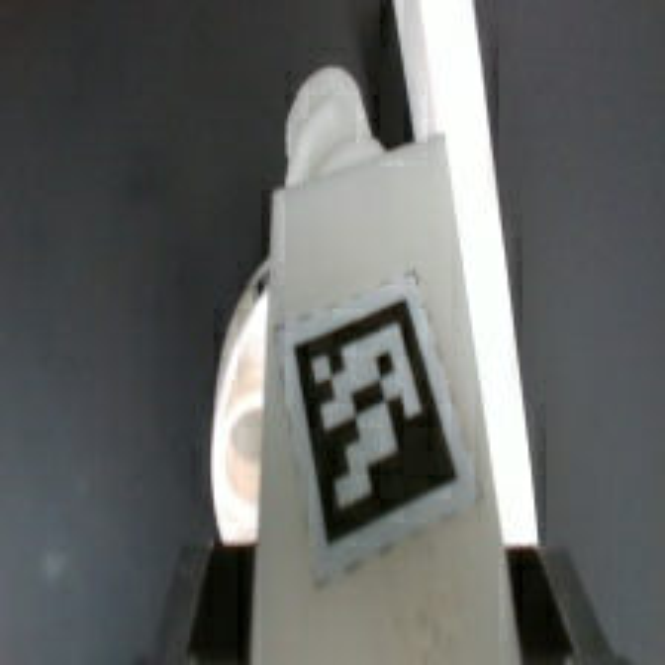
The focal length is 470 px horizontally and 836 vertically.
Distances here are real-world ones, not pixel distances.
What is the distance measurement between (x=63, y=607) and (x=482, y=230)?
21.3cm

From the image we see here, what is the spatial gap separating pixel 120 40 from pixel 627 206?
0.242 metres

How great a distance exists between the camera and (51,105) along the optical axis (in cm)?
18.3

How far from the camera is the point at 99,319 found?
0.201 metres

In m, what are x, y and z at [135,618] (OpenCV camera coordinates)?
(-0.098, 0.080, 0.229)

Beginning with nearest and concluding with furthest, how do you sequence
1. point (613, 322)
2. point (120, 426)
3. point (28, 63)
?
point (28, 63) → point (120, 426) → point (613, 322)

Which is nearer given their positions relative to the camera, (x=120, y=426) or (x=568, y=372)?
(x=120, y=426)

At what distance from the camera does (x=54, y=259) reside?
0.634 feet

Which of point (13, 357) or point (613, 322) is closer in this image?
point (13, 357)

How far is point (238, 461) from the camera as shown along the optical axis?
172mm

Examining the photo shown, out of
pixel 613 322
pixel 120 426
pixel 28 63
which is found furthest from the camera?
pixel 613 322

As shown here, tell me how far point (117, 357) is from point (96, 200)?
39 millimetres

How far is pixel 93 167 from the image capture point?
7.48 inches

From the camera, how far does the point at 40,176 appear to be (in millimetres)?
187

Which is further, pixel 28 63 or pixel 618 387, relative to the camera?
pixel 618 387

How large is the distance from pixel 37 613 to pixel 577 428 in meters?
0.278

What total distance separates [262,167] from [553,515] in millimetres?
194

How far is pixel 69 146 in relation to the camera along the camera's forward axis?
18.7 centimetres

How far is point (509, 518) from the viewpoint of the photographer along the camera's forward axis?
223 millimetres

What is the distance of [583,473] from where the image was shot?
0.869 ft

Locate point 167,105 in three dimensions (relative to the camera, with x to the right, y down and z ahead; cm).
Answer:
(-6.9, -5.1, 19.1)

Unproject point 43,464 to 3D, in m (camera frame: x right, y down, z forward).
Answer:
(-0.129, 0.034, 0.207)

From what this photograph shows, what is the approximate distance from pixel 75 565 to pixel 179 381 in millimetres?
70
